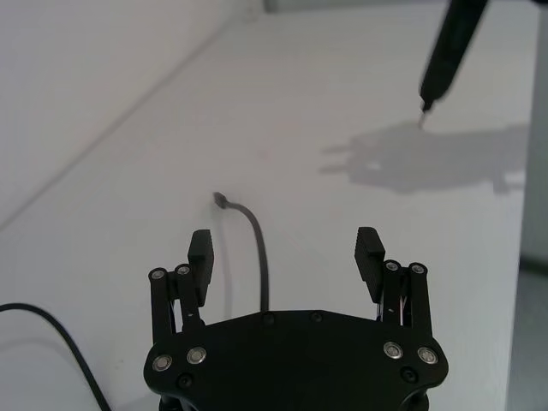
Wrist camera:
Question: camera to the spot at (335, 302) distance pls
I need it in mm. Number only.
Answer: 270

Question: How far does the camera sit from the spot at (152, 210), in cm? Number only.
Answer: 40.5

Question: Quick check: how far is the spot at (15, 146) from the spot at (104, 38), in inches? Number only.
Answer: 8.6

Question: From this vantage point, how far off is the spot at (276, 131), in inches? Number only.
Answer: 17.6

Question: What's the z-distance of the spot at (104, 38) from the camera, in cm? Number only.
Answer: 52.4

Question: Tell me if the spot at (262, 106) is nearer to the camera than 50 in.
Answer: yep

